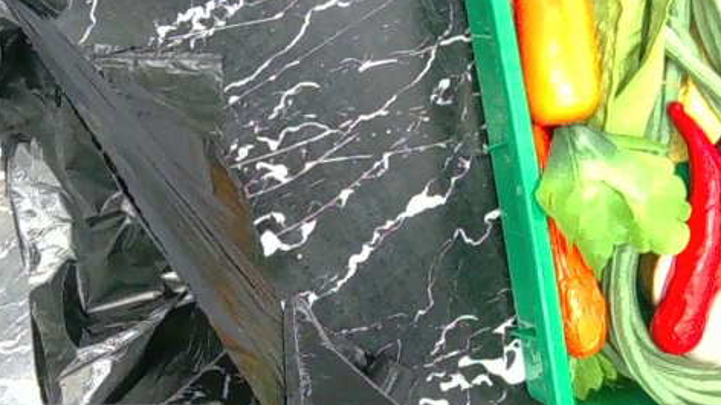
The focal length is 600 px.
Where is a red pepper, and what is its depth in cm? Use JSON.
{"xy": [695, 278], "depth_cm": 35.9}
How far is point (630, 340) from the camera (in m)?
0.35
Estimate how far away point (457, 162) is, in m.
0.41
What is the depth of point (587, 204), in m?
0.36
